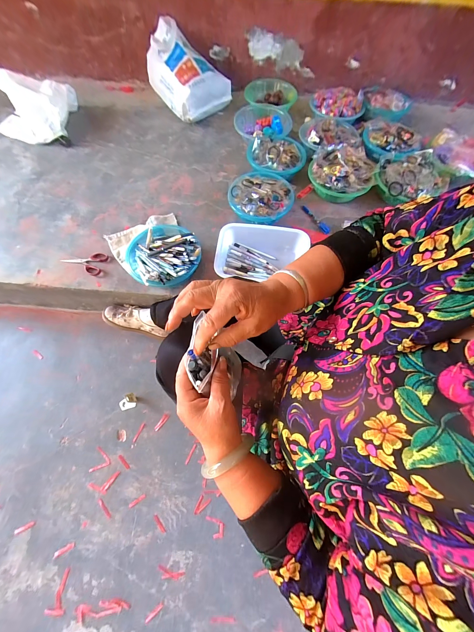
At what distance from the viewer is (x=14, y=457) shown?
737 mm

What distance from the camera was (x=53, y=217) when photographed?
36.56 inches

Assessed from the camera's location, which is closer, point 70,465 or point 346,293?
point 346,293

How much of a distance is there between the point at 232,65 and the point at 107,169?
85.5 cm

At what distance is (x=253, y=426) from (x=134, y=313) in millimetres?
611

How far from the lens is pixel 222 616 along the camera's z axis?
1.896 ft

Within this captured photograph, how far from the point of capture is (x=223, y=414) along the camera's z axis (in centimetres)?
26.9

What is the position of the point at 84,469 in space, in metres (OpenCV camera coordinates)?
(-0.464, 0.471, 0.719)

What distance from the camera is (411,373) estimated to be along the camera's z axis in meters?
0.174

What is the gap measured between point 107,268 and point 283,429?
79.7 centimetres

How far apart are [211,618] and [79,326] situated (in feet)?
3.163

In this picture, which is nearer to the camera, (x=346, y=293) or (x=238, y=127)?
(x=346, y=293)

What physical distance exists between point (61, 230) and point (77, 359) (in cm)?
47.1

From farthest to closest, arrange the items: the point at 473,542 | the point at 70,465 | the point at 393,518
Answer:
the point at 70,465, the point at 393,518, the point at 473,542

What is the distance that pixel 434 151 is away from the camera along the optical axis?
92.5cm

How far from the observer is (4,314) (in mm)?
948

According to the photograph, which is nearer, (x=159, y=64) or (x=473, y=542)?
(x=473, y=542)

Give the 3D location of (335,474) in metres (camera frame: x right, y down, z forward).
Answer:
(0.087, 0.139, 0.197)

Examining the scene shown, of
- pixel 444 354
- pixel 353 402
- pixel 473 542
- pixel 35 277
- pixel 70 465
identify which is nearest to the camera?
pixel 473 542

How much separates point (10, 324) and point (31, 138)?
32.69 inches

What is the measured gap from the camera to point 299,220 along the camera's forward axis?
0.893 m

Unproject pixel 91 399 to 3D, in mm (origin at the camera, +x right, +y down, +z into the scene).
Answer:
(-493, 289, 811)

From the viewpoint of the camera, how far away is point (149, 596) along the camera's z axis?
23.37 inches
